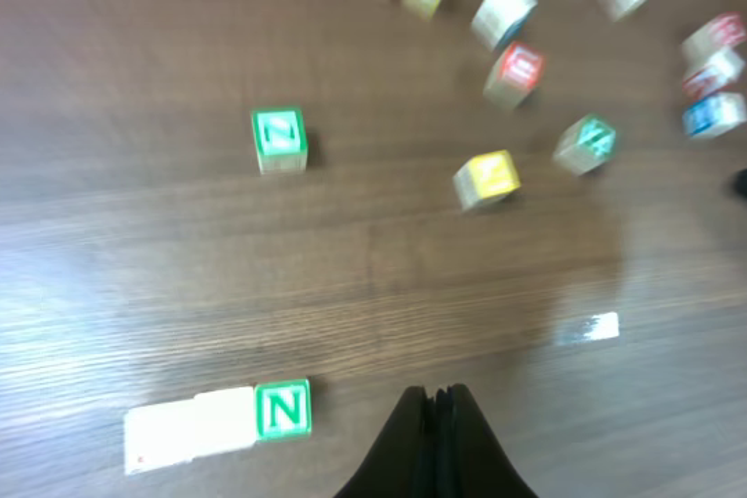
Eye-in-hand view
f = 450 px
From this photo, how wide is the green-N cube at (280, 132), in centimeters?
3.1 centimeters.
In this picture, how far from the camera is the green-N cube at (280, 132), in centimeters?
27.9 centimeters.
